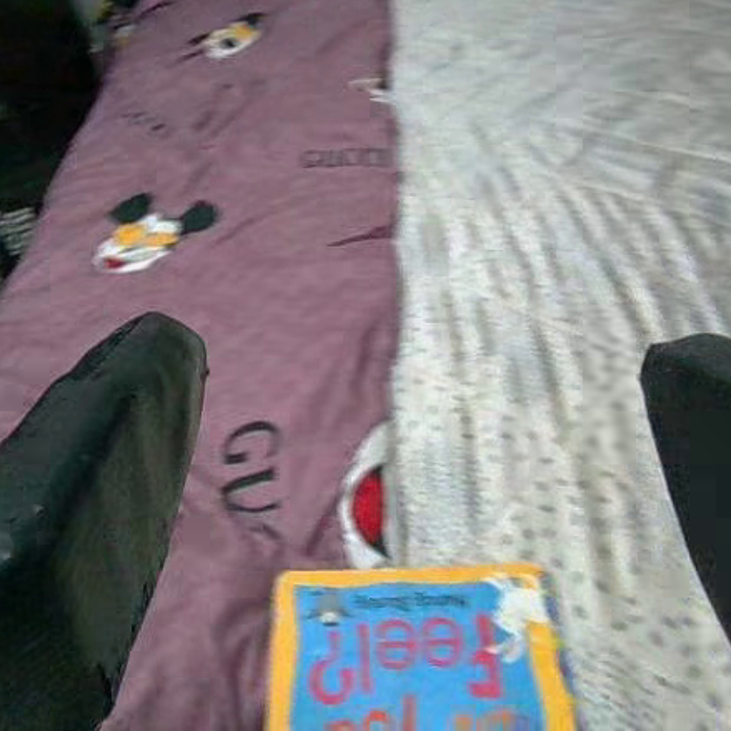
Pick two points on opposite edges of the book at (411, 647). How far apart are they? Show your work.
True size ~ 16.5 cm
Opposite edges: (272, 647), (561, 647)
Size in the image = 561 - 272 = 289 px
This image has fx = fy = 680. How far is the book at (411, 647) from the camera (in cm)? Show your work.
Depth = focal length * true size / size in the image = 680 * 16.5 / 289 = 38.8 cm
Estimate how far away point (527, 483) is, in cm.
46.7
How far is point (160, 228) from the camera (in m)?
0.73
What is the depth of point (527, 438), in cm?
49.2
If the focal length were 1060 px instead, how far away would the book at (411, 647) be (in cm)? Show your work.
Depth = focal length * true size / size in the image = 1060 * 16.5 / 289 = 60.5 cm
